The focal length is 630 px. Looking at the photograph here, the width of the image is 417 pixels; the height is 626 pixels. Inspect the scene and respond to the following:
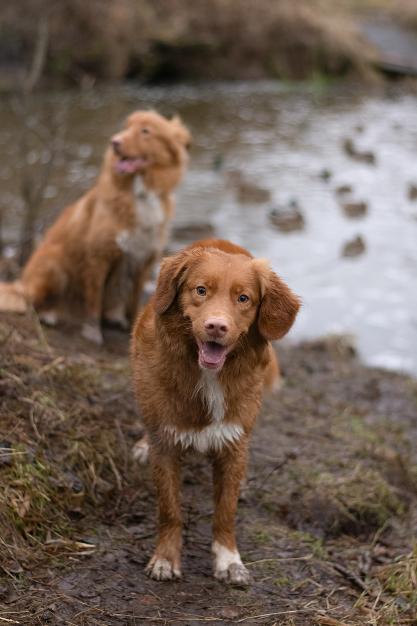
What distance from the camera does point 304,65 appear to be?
27234mm

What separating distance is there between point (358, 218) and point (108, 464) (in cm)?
883

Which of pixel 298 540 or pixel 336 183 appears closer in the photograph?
pixel 298 540

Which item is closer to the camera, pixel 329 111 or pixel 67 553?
pixel 67 553

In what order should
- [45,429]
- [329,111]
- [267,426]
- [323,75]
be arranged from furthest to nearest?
[323,75] > [329,111] > [267,426] > [45,429]

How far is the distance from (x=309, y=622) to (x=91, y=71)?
22.8 meters

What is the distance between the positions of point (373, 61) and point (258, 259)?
28.6m

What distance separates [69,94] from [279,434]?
17.3 metres

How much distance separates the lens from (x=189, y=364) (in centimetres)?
303

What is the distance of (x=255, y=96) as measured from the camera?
2192 cm

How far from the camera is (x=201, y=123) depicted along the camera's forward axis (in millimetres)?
17078

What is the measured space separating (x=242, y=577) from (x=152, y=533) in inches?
23.2

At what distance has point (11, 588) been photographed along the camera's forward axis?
2791mm

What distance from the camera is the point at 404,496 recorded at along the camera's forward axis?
4.54 m

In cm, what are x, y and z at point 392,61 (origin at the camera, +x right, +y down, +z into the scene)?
(842, -1150, 2880)

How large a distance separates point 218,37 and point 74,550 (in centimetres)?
2638

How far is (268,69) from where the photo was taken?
88.3 ft

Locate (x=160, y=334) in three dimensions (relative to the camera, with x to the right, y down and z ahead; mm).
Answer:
(-236, 105, 3111)

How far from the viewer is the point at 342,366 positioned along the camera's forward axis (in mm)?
6965

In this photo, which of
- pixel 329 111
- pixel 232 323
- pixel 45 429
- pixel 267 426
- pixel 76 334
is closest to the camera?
pixel 232 323

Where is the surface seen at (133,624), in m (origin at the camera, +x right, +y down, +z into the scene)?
(-0.33, 1.36, 2.76)

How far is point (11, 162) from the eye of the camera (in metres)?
12.3

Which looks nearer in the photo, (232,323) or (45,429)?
(232,323)
